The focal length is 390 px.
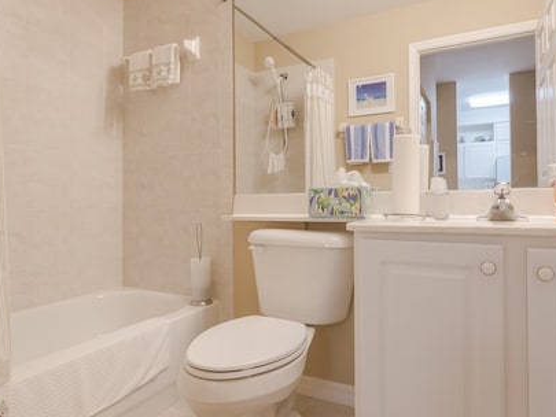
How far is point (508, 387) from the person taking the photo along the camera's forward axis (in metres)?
0.90

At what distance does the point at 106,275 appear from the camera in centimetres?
223

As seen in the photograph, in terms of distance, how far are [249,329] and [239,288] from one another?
1.95 feet

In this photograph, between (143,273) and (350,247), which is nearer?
(350,247)

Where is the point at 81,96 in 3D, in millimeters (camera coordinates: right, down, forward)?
(-1059, -605, 2111)

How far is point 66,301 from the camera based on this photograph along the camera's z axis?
2.01m

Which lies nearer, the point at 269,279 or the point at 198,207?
the point at 269,279

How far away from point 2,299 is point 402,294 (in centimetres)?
95

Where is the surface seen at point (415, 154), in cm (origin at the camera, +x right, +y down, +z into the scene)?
(50, -20, 139)

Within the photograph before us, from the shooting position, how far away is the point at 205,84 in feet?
6.75

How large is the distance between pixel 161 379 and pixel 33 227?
3.13 ft

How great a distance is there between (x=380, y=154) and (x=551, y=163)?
1.99 ft

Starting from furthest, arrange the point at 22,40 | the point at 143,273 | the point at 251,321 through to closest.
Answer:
the point at 143,273
the point at 22,40
the point at 251,321

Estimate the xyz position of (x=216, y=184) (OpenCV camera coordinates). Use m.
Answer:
(-0.32, -0.13, 2.03)

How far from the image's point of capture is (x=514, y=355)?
899 mm

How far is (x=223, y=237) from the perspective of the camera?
201 cm

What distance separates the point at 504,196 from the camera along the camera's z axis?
3.96 ft

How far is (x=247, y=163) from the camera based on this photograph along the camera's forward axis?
6.56ft

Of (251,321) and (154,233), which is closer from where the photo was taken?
(251,321)

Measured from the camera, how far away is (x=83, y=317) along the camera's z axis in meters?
2.06

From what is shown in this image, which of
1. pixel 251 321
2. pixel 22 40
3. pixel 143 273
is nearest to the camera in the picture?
pixel 251 321

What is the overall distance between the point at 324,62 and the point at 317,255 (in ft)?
2.98

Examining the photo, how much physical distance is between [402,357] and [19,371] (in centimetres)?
115
